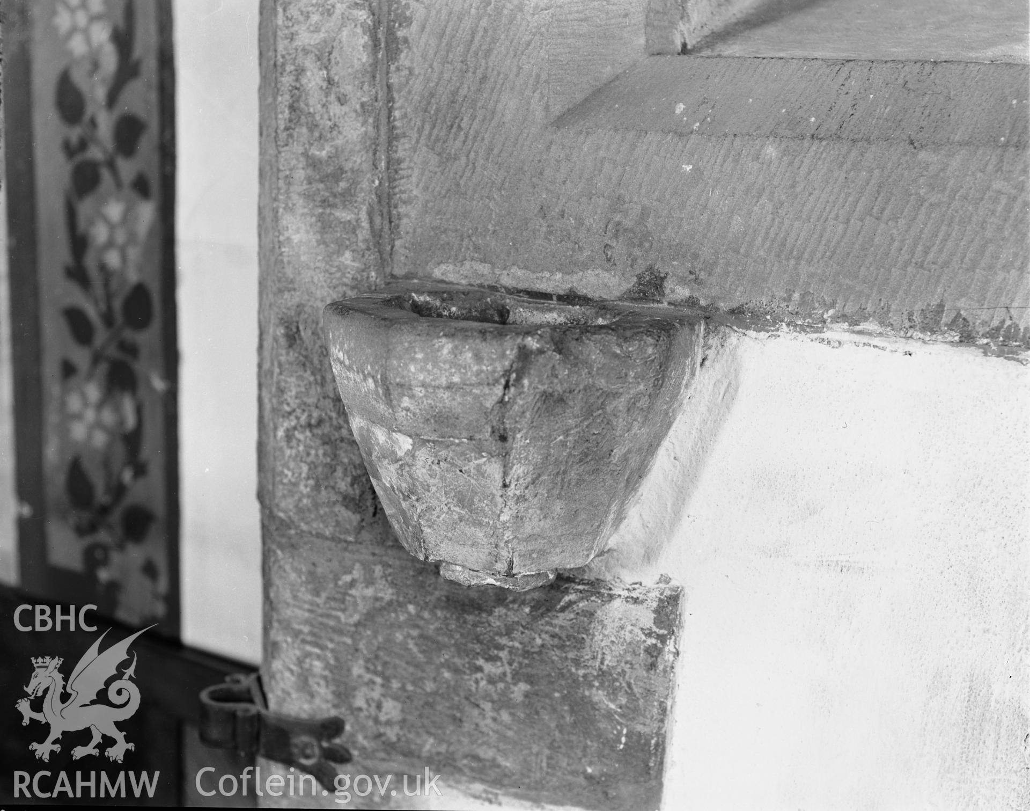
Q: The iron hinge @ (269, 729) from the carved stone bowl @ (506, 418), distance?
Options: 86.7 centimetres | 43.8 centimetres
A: 43.8 centimetres
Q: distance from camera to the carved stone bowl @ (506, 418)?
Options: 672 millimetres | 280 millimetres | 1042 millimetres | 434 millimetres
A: 1042 millimetres
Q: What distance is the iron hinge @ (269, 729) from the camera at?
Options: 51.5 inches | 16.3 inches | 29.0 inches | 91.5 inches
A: 51.5 inches
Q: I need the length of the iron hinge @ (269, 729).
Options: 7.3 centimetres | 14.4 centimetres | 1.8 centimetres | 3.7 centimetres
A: 14.4 centimetres
